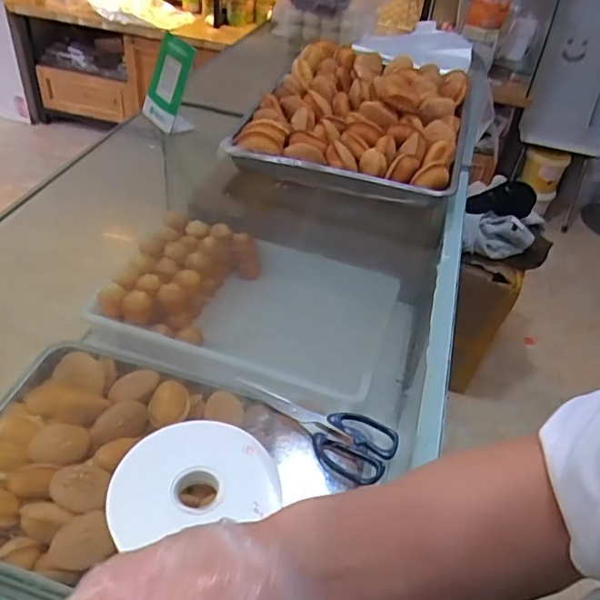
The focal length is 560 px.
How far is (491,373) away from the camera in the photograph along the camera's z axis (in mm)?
2088

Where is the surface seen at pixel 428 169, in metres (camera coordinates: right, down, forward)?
(0.201, -0.204, 0.877)

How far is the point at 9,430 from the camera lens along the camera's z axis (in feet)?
2.727

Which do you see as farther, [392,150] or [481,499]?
[392,150]

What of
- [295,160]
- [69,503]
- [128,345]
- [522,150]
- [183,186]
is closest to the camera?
[69,503]

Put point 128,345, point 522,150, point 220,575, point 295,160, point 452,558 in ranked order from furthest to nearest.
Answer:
point 522,150 > point 128,345 > point 295,160 > point 452,558 > point 220,575

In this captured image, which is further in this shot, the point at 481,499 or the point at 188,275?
the point at 188,275

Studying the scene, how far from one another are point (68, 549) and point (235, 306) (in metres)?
0.617

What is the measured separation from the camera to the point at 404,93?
1.058 metres

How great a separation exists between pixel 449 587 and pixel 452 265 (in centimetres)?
57.3

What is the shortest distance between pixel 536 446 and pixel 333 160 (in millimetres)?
655

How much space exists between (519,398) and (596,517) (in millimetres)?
1911

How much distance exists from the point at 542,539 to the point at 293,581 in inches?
7.46

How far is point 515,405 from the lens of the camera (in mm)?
2070

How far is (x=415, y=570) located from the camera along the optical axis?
0.977 feet

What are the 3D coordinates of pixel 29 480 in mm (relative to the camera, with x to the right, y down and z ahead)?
(-383, 256, 794)

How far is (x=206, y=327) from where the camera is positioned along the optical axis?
1.112 m

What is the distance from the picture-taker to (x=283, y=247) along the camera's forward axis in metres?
1.244

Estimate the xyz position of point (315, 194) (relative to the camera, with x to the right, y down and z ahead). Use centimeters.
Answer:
(2.7, -17.9, 94.5)

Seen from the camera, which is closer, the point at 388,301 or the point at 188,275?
the point at 188,275

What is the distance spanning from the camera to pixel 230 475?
0.507m

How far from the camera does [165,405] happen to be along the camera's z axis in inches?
35.82

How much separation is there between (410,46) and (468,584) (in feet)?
4.941
